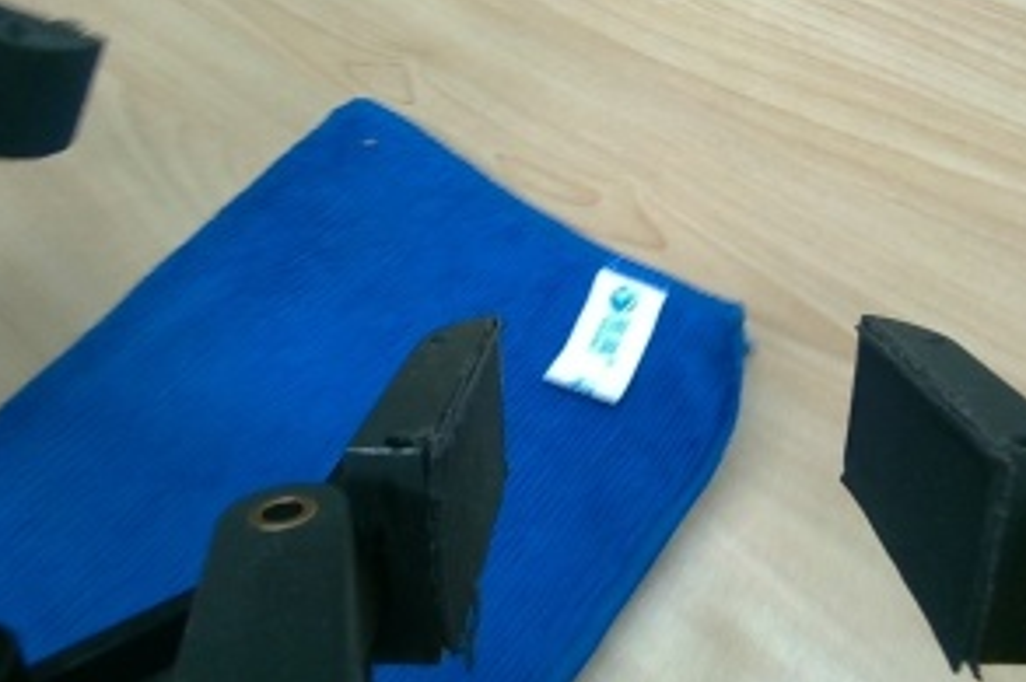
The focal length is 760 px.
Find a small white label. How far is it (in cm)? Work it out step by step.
Location: (593, 368)
Opposite edges: (581, 390), (636, 280)
Span in the image = √((636 − 581)² + (390 − 280)²) = 123 px
True span ≈ 3.4 cm
Depth = focal length × true span ÷ span in the image = 760 × 3.4 ÷ 123 = 21.0 cm
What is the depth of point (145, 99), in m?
0.252
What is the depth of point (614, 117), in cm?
24.7
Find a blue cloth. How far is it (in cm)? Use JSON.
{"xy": [201, 403], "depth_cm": 19.4}
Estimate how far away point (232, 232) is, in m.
0.219
